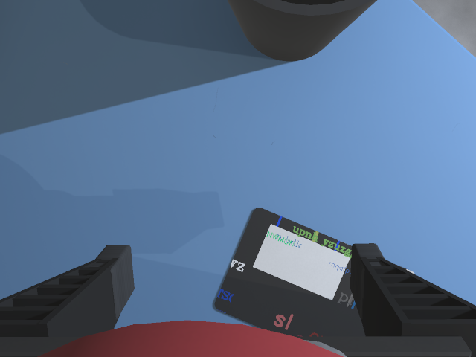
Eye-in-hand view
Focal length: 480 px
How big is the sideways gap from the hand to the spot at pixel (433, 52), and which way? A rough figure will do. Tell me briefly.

Around 3 in right.

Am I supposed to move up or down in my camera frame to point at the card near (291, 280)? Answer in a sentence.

I'd say down.

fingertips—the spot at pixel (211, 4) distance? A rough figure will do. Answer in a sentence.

I estimate 6 in.

